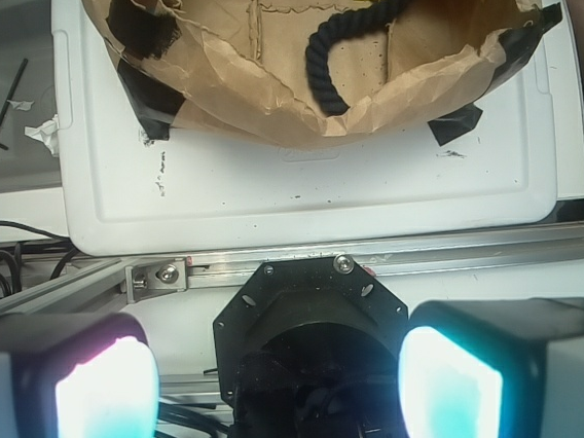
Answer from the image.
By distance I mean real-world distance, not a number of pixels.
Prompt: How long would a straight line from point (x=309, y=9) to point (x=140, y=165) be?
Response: About 0.185 m, straight-line.

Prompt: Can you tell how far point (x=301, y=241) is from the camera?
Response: The camera is 0.282 m from point (x=301, y=241).

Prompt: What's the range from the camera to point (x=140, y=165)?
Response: Roughly 0.276 m from the viewpoint.

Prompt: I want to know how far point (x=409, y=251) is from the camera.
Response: About 0.288 m from the camera.

